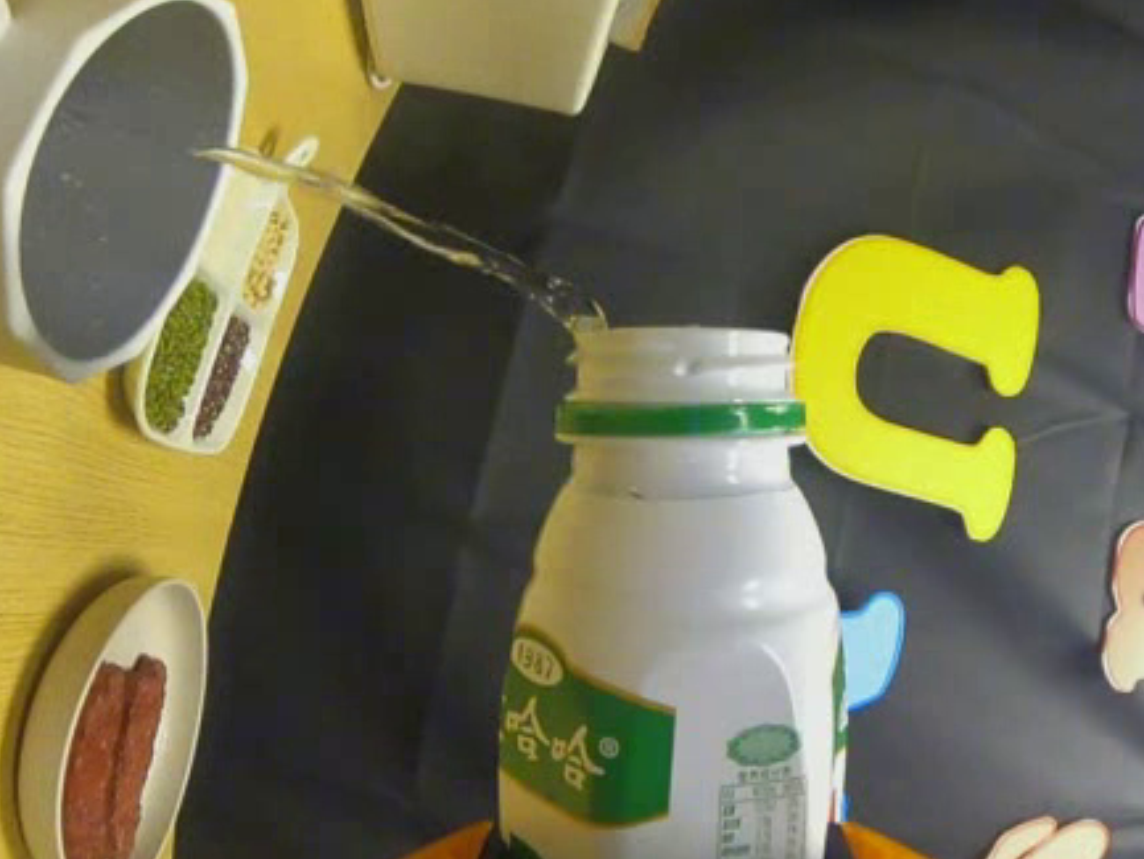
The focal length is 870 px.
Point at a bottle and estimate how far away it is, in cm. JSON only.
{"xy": [675, 664], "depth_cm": 10.8}
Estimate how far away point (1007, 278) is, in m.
1.002
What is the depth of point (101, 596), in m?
0.324
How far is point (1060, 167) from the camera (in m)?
1.035
